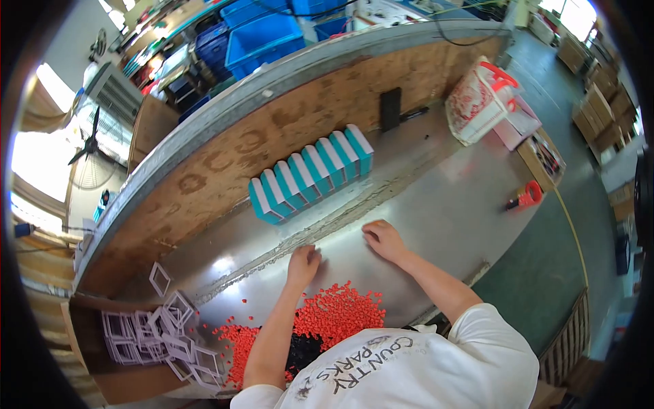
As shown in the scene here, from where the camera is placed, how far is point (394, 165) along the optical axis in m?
0.648

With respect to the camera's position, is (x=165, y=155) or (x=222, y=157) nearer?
(x=165, y=155)

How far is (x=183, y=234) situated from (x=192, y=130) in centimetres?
46.1

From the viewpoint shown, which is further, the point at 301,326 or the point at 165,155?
the point at 301,326

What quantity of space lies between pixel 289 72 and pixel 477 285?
146.9 centimetres

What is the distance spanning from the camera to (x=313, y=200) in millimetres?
636

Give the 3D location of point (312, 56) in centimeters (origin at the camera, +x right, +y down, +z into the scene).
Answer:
(-4.1, -28.2, 34.5)

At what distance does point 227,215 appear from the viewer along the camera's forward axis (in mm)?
669

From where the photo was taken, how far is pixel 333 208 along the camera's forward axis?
618mm

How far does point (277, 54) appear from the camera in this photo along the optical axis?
1.062 meters

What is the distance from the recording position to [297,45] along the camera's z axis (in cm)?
106.9

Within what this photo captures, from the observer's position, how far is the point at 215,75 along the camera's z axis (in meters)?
1.949

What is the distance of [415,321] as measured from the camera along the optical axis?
1.532ft

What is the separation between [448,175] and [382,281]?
18.44 inches

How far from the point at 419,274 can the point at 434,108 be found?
0.612m

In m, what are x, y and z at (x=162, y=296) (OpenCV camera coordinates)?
(-0.705, 0.405, 0.576)

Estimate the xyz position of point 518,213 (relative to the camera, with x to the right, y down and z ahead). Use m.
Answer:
(0.611, 0.048, 0.478)

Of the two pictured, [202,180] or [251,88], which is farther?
[202,180]

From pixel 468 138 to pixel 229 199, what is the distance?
2.719 ft

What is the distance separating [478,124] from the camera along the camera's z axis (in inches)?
20.30

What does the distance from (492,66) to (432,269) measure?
0.630 meters
